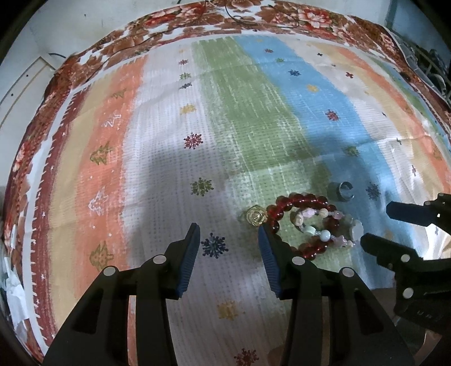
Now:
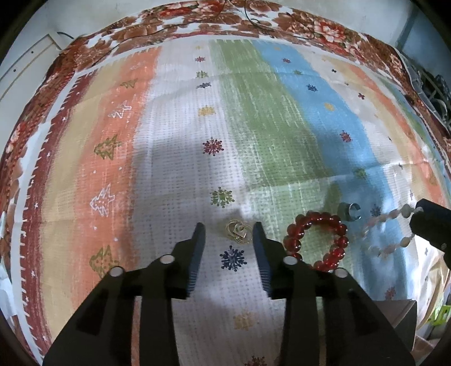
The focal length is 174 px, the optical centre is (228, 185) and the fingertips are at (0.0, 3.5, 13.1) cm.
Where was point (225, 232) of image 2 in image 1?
[205, 219]
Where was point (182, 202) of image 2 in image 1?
[165, 195]
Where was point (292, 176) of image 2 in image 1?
[273, 160]
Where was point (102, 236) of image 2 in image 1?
[99, 234]
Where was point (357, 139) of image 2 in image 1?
[346, 117]
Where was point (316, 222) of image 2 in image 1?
[298, 203]
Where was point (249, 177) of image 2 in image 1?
[228, 165]
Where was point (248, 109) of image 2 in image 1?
[228, 101]
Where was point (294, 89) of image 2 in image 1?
[275, 77]
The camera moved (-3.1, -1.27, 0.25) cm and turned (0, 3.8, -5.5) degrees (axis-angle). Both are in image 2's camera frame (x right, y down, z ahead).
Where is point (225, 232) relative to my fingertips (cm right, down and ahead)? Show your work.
In image 1: (205, 219)
Lens distortion: small
Without the rotation = (205, 219) rotated by (0, -3.8, 5.5) degrees = (190, 216)
Parallax in x = 190 − 225 = -35 px
Pixels from centre = 190 − 228 = -38 px
Depth = (focal length × move right − pixels from centre × move ahead) / parallax = (174 × (-3.1) − (-38) × 0.25) / (-35) = (-539.4 − (-9.5)) / (-35) = -529.9 / (-35) = 15.1 cm
Right of the camera = (x − centre x) × depth / focal length = (225 − 228) × 15.1 / 174 = -0.3 cm
Down from the camera = (y − centre y) × depth / focal length = (232 − 185) × 15.1 / 174 = 4.1 cm
From the fingertips = (right, down, depth) − fingertips = (-0.3, 4.1, 15.1) − (0.0, 3.5, 13.1) = (-0.3, 0.6, 2.0) cm
Would closing now pinch that exact spot? no
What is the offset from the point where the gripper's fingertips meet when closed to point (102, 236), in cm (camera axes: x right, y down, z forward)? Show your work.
In image 1: (99, 234)
Lens distortion: too large to triangulate
Estimated depth ≈ 13.7 cm
Right of the camera ≈ -12.9 cm
Down from the camera ≈ 5.2 cm
From the fingertips = (right, down, depth) − fingertips = (-12.9, 5.2, 13.7) − (0.0, 3.5, 13.1) = (-12.9, 1.7, 0.6) cm
Would closing now pinch that exact spot? no
